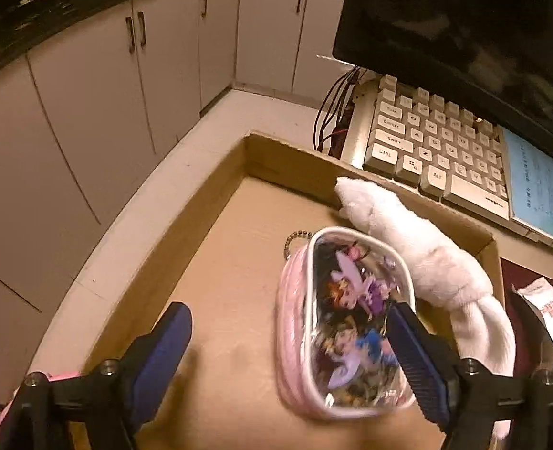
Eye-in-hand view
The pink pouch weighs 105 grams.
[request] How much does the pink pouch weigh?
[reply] 105 grams.
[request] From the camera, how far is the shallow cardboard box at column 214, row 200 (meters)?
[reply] 0.189
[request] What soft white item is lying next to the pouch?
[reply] A rolled white cloth.
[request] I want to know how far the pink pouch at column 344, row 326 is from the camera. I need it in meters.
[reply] 0.130
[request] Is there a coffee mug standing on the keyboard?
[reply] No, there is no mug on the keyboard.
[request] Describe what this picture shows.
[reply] A gripper reaches over an open cardboard box holding a pink pouch with cartoon fairy figures and a white cloth, with a keyboard, a dark screen and pale cabinets behind it.
